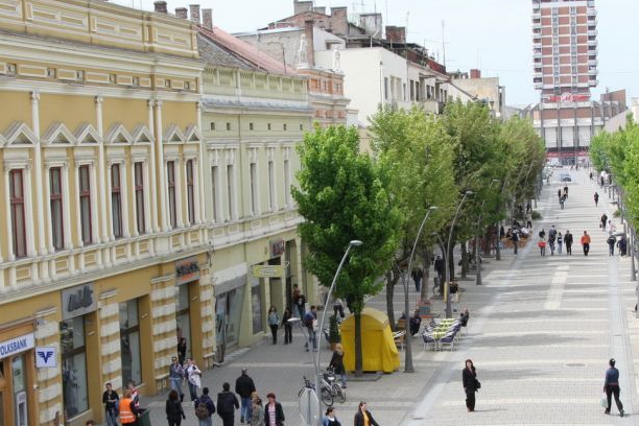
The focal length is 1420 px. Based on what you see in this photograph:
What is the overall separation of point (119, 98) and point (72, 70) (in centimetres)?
317

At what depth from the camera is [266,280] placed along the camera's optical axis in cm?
5251

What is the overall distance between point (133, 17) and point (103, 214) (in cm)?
611

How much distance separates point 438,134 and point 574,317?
918 cm

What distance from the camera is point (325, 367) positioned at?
145 ft

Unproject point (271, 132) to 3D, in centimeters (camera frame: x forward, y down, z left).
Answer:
(5405, -305, 179)

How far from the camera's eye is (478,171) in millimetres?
69384

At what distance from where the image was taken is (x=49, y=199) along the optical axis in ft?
109

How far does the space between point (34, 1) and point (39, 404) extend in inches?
361

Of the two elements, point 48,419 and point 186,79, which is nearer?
point 48,419

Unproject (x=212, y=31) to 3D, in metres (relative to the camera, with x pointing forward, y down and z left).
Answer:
(64.15, -8.07, 4.77)

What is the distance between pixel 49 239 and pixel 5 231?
2.43 metres

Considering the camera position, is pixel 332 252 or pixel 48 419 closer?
pixel 48 419

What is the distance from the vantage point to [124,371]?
38.3 metres

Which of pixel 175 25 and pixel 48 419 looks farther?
pixel 175 25

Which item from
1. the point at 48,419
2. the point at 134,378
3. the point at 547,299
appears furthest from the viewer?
the point at 547,299

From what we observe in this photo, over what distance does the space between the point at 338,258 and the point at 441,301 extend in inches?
849

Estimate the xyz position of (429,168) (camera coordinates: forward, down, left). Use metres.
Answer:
(54.75, -1.70, -4.24)

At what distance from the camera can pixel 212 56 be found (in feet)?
174

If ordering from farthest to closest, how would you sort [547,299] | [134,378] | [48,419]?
[547,299]
[134,378]
[48,419]

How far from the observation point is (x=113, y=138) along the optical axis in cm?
3737

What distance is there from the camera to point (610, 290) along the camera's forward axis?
67.2 metres

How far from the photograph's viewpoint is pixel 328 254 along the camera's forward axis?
43189mm
